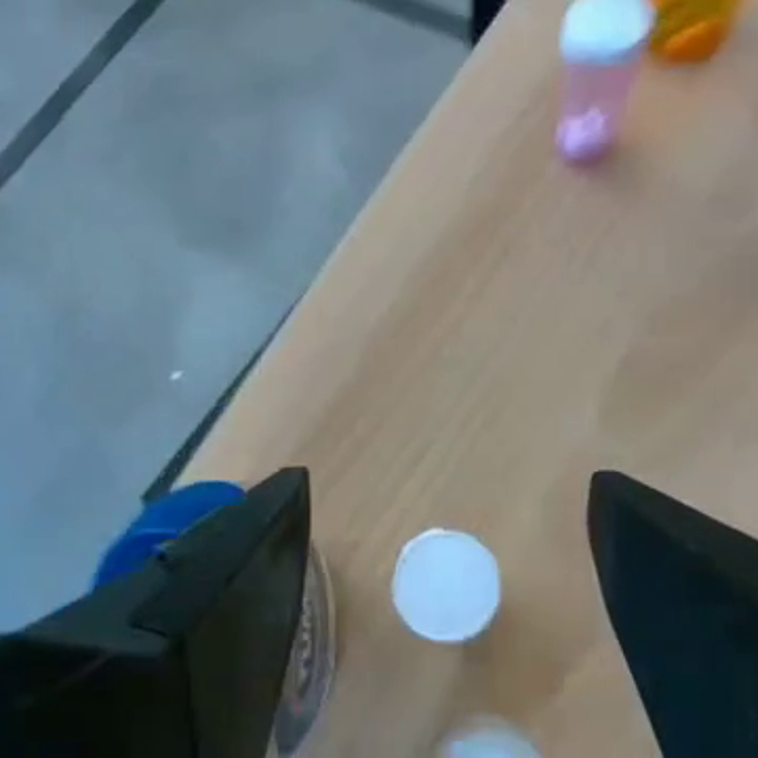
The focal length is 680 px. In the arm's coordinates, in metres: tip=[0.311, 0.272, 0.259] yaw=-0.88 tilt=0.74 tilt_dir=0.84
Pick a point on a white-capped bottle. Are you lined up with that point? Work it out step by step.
White-capped bottle: pixel (443, 584)
Where the gripper would land if lowered straight down: (477, 555)
Gap right in the image: about -0.009 m
Gap up in the image: about -0.007 m
Image right, in the arm's axes = (cos(yaw), sin(yaw)) = (cos(-0.88), sin(-0.88)) = (0.637, -0.771)
Image up, in the arm's axes = (-sin(yaw), cos(yaw)) = (0.771, 0.637)
Move = gap right * image right + gap up * image up = -0.009 * (0.637, -0.771) + (-0.007) * (0.771, 0.637) = (-0.011, 0.002) m
New position = tip + move = (0.311, 0.272) + (-0.011, 0.002) = (0.300, 0.274) m
Length of the move = sqrt((-0.011)^2 + 0.002^2) = 0.011 m
Lined up (within 0.02 m)? 0.011 < 0.02, so yes
